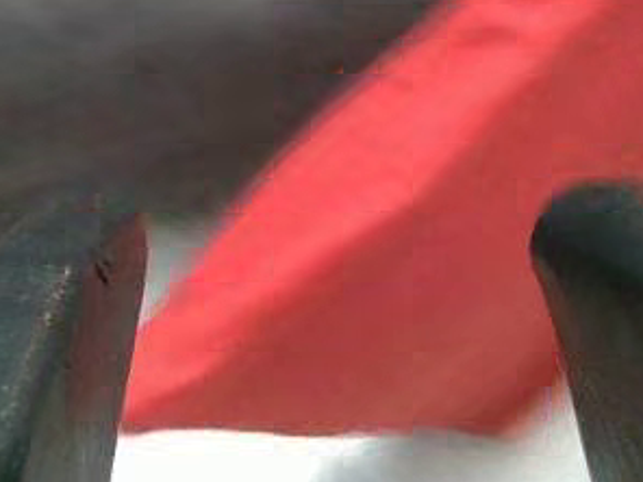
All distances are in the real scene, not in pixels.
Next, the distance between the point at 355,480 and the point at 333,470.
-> 22 millimeters
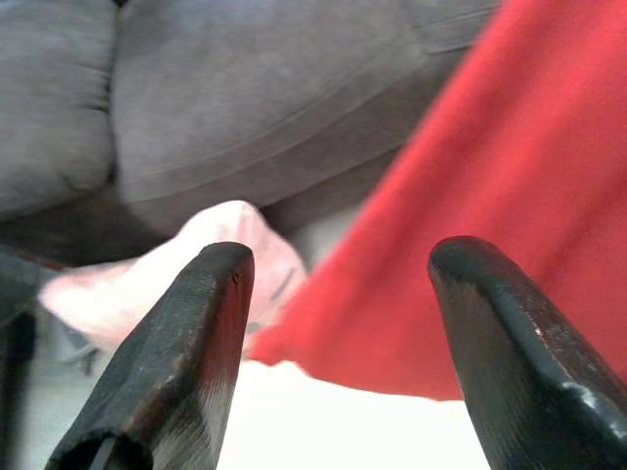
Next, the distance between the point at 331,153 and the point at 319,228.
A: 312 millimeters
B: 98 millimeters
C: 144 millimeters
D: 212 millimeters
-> A
